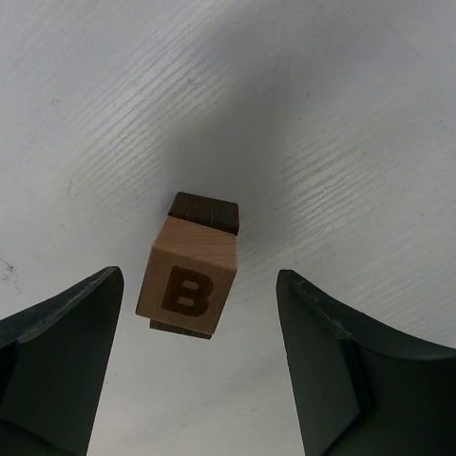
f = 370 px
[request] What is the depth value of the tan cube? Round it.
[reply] 12 cm.
